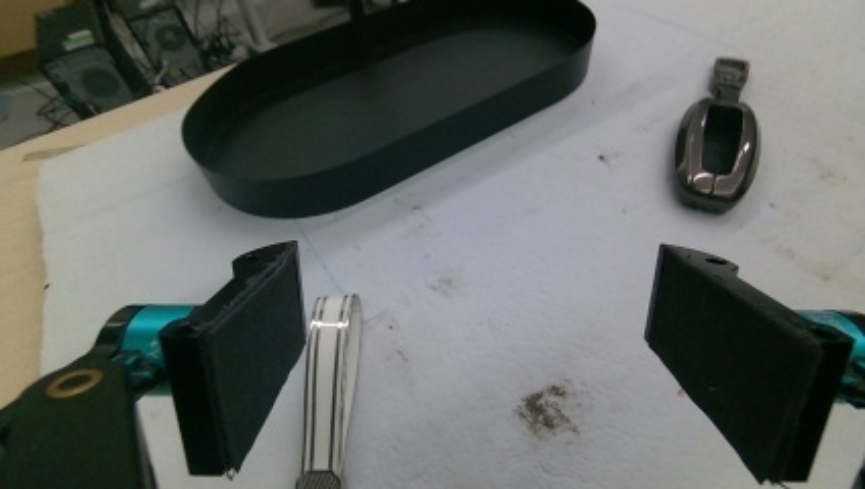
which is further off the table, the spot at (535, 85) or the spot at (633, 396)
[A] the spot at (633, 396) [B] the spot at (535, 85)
[B] the spot at (535, 85)
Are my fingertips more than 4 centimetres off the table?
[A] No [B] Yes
[B] Yes
